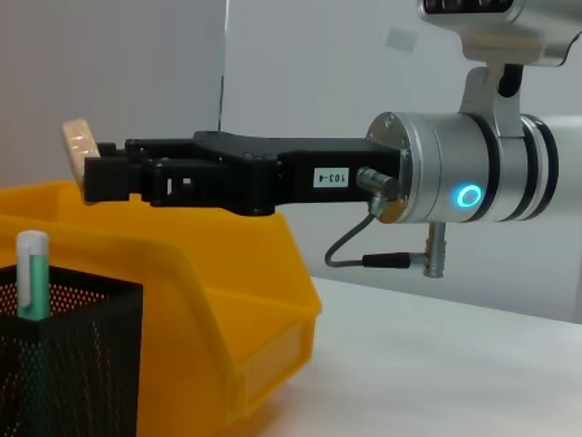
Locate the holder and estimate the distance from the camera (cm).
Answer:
(22,394), 31.8 cm

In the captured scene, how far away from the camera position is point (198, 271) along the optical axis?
21.84 inches

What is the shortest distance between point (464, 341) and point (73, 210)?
0.34 metres

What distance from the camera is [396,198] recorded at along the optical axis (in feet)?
1.21

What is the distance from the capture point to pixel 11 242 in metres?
0.45

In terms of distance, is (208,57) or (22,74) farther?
(208,57)

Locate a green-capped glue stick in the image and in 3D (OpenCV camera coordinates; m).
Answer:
(33, 272), at (-0.124, 0.026, 0.380)

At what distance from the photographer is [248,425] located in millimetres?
490

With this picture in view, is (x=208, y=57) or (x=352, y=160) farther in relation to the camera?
(x=208, y=57)

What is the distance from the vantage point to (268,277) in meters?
0.54

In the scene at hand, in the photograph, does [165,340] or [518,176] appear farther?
[165,340]

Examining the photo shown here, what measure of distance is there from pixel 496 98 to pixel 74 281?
0.722 ft

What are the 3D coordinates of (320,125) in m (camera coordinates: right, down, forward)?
(0.032, -0.103, 0.869)

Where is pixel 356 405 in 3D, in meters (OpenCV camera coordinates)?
(0.044, 0.125, 0.536)

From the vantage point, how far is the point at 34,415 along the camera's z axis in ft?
1.04

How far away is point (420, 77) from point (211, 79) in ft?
0.74

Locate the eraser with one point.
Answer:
(75, 145)

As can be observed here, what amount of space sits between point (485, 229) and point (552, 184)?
462 mm

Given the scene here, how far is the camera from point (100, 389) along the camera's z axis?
351mm

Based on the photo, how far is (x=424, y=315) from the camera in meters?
0.75
